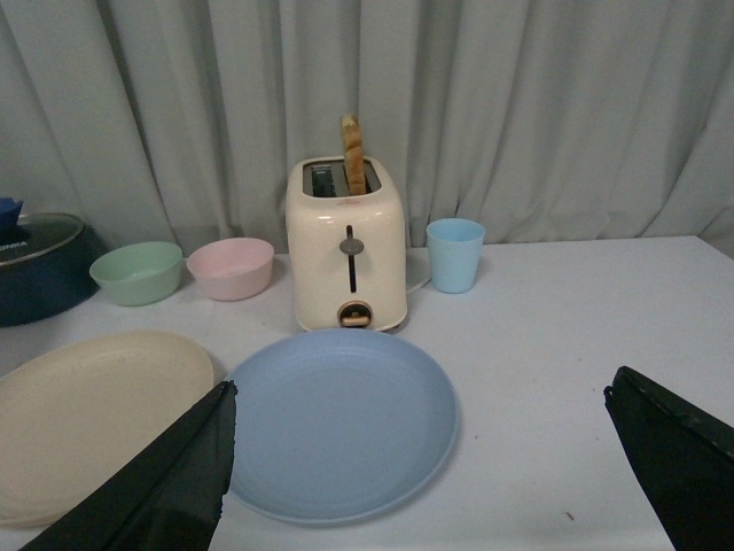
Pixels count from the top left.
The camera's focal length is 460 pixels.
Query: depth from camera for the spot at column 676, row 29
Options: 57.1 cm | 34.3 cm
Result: 57.1 cm
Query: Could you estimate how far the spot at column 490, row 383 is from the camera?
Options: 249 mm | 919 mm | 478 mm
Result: 478 mm
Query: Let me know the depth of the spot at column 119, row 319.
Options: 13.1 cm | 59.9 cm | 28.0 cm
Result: 59.9 cm
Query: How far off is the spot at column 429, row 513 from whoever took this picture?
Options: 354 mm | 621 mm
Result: 354 mm
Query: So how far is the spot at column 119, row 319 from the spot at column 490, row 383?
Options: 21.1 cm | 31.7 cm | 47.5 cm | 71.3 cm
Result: 47.5 cm
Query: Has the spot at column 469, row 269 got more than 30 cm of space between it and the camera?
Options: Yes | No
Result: Yes
